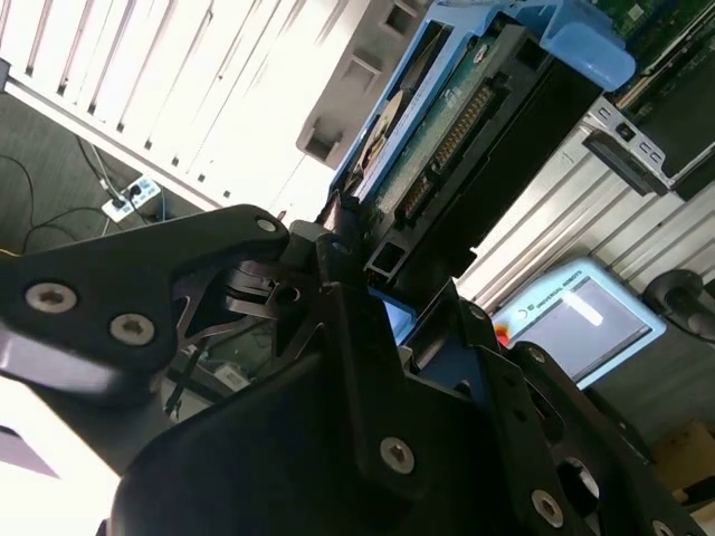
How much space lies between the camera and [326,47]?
52.2cm

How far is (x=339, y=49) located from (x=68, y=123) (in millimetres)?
371

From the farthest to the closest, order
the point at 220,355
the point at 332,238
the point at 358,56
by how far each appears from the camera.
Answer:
the point at 220,355
the point at 358,56
the point at 332,238

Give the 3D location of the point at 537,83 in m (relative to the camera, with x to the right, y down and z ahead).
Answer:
(0.044, -0.044, 0.105)

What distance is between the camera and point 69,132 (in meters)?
1.442

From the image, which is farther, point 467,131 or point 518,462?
point 467,131

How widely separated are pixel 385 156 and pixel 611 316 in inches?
25.47

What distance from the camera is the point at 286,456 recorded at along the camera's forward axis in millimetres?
64

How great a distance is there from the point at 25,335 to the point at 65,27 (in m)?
0.627

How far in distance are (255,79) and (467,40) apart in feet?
1.559

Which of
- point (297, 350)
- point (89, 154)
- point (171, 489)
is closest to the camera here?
point (171, 489)

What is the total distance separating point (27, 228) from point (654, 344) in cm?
246.2

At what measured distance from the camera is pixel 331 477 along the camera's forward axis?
0.213ft

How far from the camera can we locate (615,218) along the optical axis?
618mm

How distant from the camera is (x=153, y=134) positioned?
23.14 inches

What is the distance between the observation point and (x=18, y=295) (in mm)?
64

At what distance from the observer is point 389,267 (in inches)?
5.05

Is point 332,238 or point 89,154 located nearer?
point 332,238

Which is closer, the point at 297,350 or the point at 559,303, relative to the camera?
the point at 297,350

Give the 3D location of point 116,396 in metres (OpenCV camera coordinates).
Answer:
(-0.035, 0.019, 0.064)

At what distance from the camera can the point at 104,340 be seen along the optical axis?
6.4 cm

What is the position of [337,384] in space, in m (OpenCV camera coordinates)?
(-0.003, 0.020, 0.076)

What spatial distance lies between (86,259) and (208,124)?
554mm
